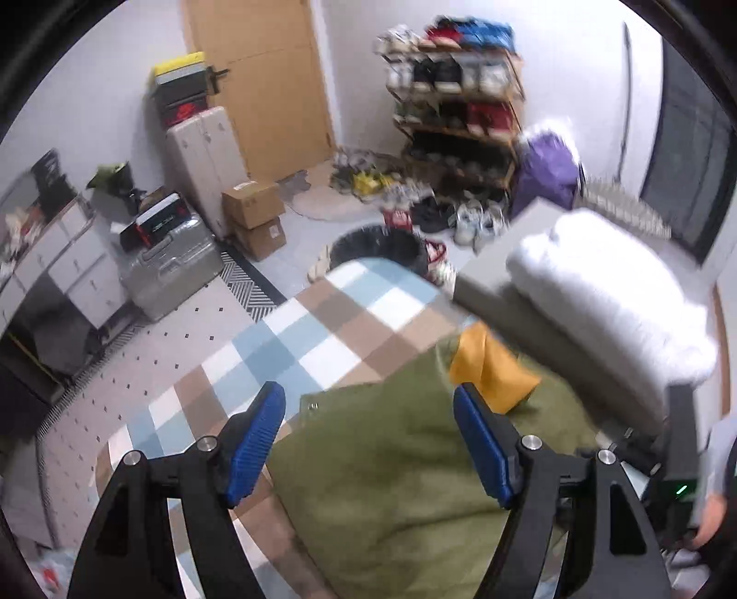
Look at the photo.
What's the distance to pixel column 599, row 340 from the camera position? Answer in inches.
Roughly 9.1 in
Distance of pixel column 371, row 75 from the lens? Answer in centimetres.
Roughly 148.6 cm
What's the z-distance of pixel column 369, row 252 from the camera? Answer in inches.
Roughly 37.9 in
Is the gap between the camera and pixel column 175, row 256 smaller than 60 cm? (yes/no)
No
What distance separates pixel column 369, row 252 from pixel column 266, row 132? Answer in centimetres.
Roughly 142.5 cm
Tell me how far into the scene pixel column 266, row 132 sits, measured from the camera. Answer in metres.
Roughly 1.591 m
